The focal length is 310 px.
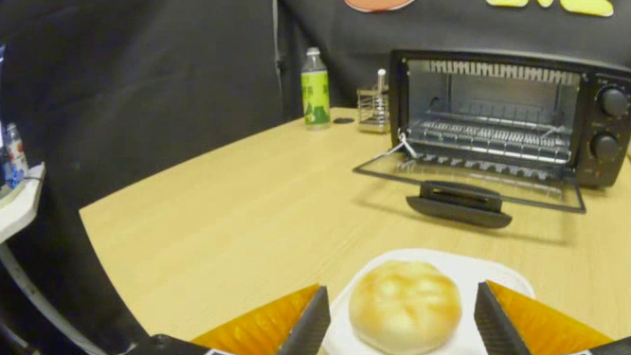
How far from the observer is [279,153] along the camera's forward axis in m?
0.58

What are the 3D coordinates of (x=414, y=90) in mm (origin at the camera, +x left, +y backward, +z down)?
(-145, -430, -154)

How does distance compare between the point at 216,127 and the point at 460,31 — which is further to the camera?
the point at 216,127

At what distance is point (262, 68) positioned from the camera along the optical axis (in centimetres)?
95.9

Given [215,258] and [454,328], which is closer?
[454,328]

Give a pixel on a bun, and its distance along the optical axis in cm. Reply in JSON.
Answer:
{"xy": [405, 306], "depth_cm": 16.5}

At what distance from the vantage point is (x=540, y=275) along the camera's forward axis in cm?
20.4

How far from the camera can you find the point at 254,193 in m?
0.44

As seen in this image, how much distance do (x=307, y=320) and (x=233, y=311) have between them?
15.5 cm

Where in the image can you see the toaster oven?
[516, 114]

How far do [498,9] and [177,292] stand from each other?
0.91m

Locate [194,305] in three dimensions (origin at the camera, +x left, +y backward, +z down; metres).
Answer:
(0.125, -0.249, 0.134)

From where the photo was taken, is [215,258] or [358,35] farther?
[358,35]

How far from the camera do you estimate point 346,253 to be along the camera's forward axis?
29.3 centimetres

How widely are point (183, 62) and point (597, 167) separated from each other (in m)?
0.99

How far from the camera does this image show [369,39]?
79.3 cm

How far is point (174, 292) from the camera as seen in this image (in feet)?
0.87

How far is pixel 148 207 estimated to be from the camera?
43.8cm

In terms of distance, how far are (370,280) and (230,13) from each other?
38.06 inches
